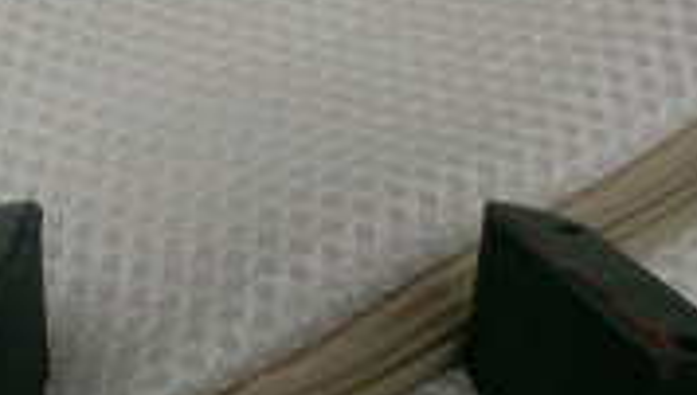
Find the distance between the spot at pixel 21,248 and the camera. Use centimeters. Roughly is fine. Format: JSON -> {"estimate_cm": 8}
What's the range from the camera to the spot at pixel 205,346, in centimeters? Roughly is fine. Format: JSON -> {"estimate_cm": 10}
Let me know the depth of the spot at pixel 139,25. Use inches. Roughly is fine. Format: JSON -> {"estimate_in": 5}
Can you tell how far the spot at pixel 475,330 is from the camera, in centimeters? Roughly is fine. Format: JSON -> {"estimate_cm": 10}
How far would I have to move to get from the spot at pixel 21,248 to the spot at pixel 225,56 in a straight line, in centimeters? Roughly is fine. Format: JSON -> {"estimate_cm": 6}
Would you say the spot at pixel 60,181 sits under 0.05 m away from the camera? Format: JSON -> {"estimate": false}
